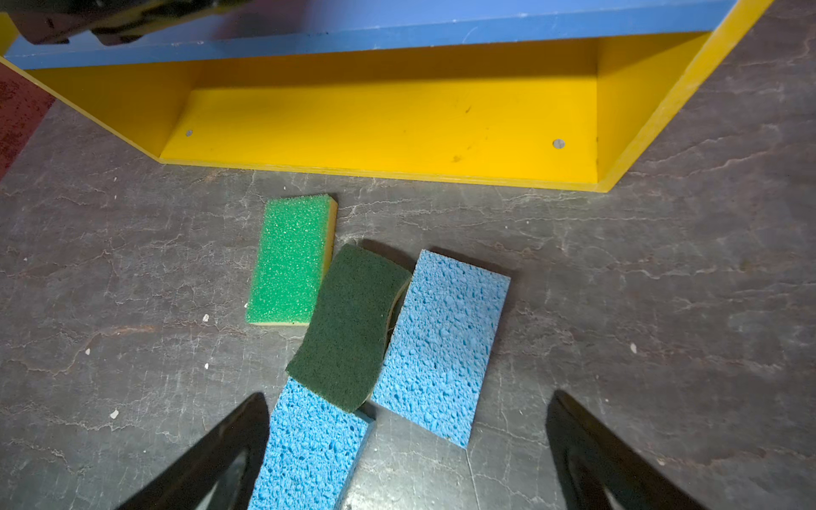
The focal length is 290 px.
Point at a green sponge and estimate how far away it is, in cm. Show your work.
Location: (335, 365)
Endpoints: (314, 312), (385, 343)
Apparent size = sqrt((385 - 314)**2 + (343 - 312)**2) = 77 px
True size ~ 6.4 cm
Distance = focal length * true size / apparent size = 290 * 6.4 / 77 = 24.1 cm
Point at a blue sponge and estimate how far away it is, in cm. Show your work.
Location: (429, 385)
Endpoints: (393, 332), (487, 363)
Apparent size = sqrt((487 - 393)**2 + (363 - 332)**2) = 99 px
True size ~ 7.3 cm
Distance = focal length * true size / apparent size = 290 * 7.3 / 99 = 21.4 cm
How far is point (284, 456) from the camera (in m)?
0.215
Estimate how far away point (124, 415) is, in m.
0.270
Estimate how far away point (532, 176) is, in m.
0.250
